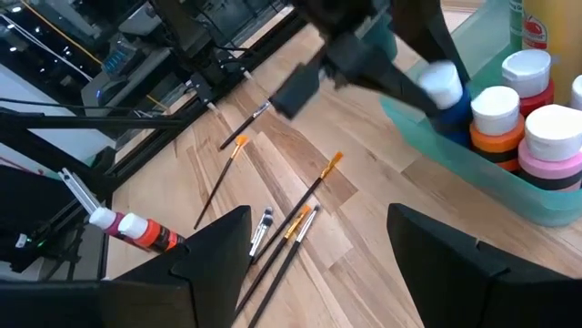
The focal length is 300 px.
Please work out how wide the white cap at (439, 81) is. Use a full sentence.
To grasp the white cap at (439, 81), the gripper must open about 2.3 cm.
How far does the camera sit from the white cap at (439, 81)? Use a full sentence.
The range from the camera to the white cap at (439, 81) is 20.4 cm.
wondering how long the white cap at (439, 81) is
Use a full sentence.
Physically, the white cap at (439, 81) is about 3.3 cm in length.
